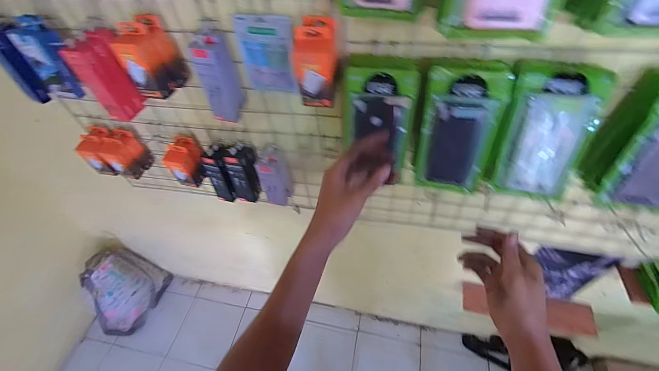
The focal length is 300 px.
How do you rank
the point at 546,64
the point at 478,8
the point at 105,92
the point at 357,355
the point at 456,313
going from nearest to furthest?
1. the point at 478,8
2. the point at 546,64
3. the point at 105,92
4. the point at 456,313
5. the point at 357,355

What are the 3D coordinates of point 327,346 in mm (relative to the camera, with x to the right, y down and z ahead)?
(-10, 740, 1396)

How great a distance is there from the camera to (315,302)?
1.49 meters

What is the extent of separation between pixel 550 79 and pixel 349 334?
1.34 metres

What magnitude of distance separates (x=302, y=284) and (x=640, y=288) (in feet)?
2.96

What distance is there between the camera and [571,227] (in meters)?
0.73

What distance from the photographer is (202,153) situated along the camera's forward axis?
0.75 meters

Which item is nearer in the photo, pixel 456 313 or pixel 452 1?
pixel 452 1

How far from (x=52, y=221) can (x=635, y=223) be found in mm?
1681

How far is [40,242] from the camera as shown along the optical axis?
103.9 centimetres

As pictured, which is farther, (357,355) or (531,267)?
(357,355)

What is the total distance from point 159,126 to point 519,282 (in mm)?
821

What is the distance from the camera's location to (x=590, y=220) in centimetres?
69.5

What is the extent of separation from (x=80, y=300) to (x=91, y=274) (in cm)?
12.9

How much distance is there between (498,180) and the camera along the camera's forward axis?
20.46 inches

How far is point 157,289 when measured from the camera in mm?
1524

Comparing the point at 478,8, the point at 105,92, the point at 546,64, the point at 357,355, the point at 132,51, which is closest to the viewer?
the point at 478,8

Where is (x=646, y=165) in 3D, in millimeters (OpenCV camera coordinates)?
(488, -31, 470)

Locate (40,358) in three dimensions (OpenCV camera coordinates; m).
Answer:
(-1.161, 0.694, 1.222)

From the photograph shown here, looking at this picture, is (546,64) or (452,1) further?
(546,64)

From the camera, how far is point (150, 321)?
1512 millimetres

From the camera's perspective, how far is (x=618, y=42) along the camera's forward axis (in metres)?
0.42

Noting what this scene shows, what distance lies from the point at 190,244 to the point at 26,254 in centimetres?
60.6
